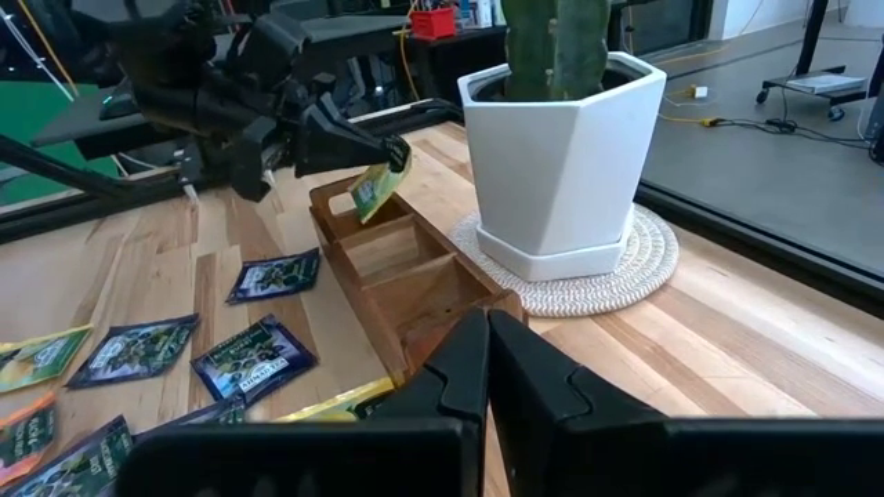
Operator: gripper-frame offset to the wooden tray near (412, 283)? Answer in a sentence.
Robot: Go 3.8 centimeters left, 7.2 centimeters down and 18.2 centimeters forward.
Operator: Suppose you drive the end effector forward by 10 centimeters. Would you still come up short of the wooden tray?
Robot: Yes.
